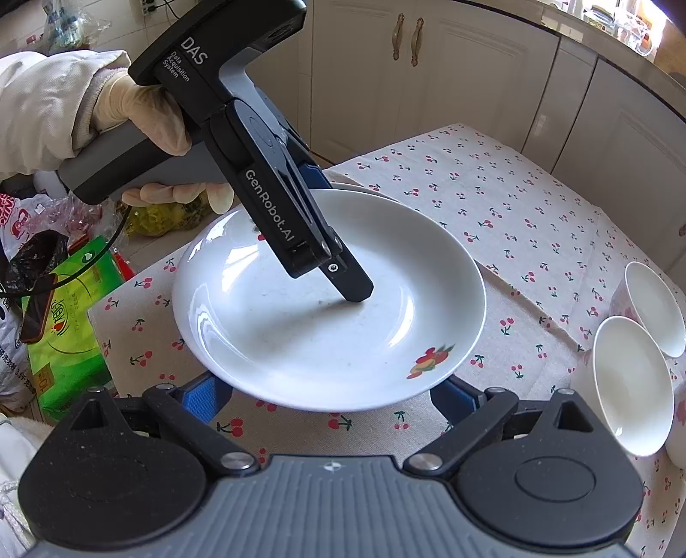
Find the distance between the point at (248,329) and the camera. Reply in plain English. In camera coordinates, the point at (248,329) has a depth of 14.5 cm.
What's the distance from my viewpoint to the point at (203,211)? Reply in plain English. Measured from the camera, the point at (203,211) is 102.7 cm away.
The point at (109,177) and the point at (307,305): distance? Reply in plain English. In the real scene, the point at (109,177) and the point at (307,305) are separated by 14.7 cm, point to point.
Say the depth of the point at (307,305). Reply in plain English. Looking through the camera, the point at (307,305) is about 16.2 cm away.
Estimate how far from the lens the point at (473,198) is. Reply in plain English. Measured from the camera, the point at (473,198) is 32.5 cm away.
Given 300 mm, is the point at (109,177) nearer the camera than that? yes
